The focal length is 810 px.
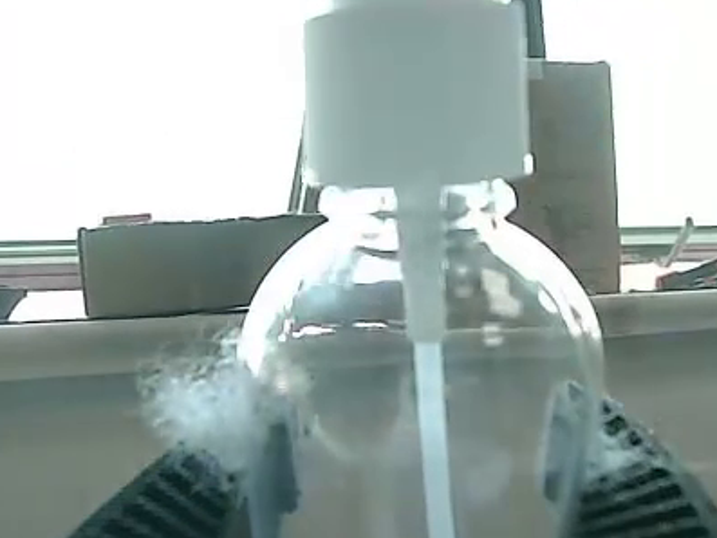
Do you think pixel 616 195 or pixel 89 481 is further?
pixel 616 195

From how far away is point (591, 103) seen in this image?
593 millimetres

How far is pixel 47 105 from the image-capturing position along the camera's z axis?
823 millimetres

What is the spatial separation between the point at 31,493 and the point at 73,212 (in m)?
0.48

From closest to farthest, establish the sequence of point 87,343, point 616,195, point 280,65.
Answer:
point 87,343 → point 616,195 → point 280,65

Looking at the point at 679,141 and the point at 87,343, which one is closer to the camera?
the point at 87,343

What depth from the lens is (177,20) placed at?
812mm

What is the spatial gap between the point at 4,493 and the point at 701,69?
0.78 meters

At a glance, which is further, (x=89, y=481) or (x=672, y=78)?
(x=672, y=78)

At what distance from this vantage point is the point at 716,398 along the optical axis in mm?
622

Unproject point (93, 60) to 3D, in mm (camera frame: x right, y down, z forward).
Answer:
(-267, -209, 817)

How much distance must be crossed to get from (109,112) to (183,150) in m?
0.09

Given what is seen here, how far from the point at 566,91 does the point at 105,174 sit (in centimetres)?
50.4

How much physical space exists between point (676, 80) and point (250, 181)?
0.47 metres

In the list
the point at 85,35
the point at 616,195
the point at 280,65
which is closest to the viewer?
the point at 616,195

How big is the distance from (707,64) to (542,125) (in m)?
0.40

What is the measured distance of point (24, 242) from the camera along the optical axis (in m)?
0.84

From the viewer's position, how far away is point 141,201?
0.89m

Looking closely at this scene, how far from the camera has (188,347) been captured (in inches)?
17.67

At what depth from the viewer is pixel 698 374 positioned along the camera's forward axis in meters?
0.62

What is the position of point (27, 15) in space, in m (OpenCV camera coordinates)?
(-0.315, -0.242, 0.775)

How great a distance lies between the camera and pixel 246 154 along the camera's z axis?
909mm

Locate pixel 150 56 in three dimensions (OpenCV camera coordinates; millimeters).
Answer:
(-212, -217, 833)
